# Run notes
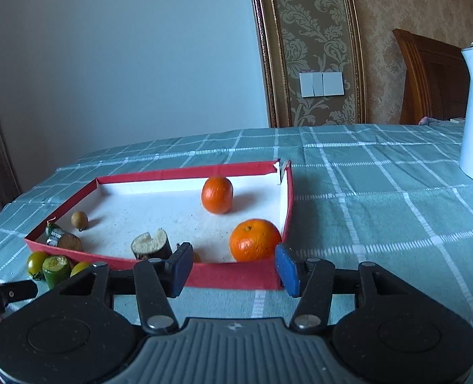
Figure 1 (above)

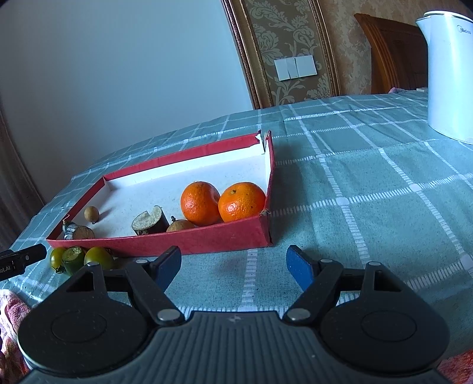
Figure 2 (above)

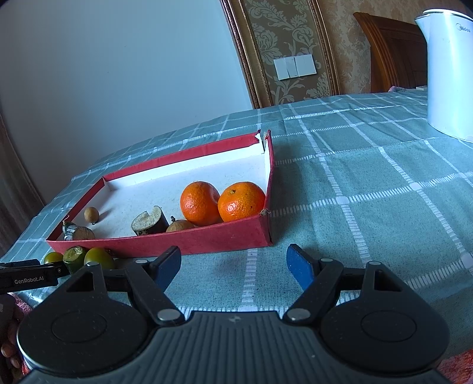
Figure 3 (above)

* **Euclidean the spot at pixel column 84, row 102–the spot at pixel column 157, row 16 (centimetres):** 47.8
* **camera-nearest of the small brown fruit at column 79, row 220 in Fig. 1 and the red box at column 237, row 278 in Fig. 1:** red box
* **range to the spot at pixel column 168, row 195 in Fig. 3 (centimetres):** 29.4
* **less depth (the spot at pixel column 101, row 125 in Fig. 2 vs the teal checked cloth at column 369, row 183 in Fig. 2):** teal checked cloth at column 369, row 183 in Fig. 2
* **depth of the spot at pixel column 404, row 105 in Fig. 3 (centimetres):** 38.0
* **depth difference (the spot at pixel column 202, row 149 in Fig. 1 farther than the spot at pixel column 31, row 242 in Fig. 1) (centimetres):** 33.5
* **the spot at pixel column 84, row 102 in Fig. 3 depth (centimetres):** 74.1
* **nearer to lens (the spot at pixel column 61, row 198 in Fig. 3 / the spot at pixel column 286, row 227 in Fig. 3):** spot at pixel column 286, row 227 in Fig. 3
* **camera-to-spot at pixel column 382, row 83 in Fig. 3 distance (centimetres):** 74.0
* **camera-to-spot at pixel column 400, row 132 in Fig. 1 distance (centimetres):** 50.3
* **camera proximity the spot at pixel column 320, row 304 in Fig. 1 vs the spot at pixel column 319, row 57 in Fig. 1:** spot at pixel column 320, row 304 in Fig. 1
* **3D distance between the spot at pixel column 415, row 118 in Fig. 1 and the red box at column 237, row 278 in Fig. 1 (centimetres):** 103.4
